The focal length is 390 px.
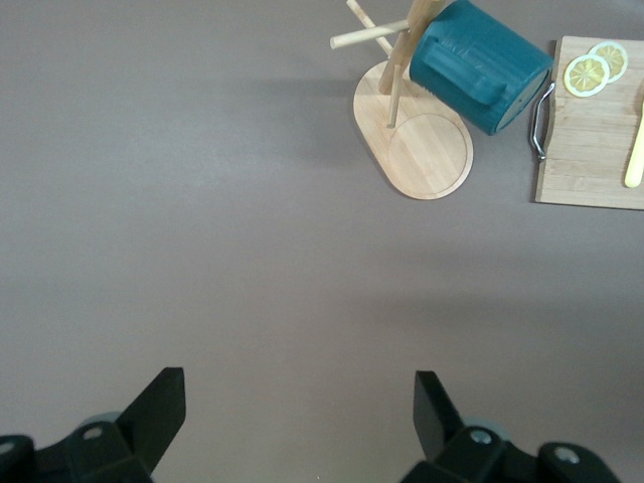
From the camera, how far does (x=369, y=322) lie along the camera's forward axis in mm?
627

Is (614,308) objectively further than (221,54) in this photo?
Yes

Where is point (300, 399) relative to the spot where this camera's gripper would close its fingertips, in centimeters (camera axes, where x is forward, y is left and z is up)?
(48.0, 3.1, -19.3)

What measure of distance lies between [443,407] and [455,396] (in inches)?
22.97

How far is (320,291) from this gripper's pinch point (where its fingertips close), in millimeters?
458

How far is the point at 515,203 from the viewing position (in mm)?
603

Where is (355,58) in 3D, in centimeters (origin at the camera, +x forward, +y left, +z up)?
(57.8, -4.6, 27.8)

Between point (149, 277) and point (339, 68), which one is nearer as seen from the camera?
point (339, 68)

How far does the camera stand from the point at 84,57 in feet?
1.905

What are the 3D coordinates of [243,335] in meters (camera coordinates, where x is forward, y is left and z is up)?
(0.632, 0.133, -0.146)

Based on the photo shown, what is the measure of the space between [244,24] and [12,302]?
574mm

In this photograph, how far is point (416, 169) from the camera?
590 millimetres

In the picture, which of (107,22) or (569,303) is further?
(569,303)

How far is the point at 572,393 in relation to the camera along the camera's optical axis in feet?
2.096

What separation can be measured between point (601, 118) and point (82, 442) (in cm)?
70.9

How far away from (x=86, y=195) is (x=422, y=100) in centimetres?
53.7

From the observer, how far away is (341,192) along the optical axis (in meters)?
0.603

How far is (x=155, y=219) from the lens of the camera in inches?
24.01

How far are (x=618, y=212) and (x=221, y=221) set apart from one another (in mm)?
619

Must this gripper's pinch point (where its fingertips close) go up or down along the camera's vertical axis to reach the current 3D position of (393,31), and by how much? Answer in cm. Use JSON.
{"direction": "up", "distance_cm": 25.7}

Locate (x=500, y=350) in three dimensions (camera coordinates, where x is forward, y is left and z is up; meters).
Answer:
(0.631, -0.286, -0.171)

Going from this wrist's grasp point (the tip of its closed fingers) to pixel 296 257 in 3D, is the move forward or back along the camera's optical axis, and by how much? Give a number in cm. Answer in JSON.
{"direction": "forward", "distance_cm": 45.1}

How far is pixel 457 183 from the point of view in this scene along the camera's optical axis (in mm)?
592

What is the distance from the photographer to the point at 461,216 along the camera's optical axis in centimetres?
60.6

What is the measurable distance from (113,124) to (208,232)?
219 millimetres
